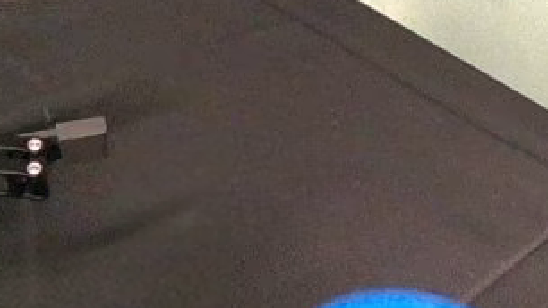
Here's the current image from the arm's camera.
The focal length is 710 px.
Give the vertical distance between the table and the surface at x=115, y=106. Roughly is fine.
Its height is 0cm.
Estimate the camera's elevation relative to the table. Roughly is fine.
It's 27cm up.
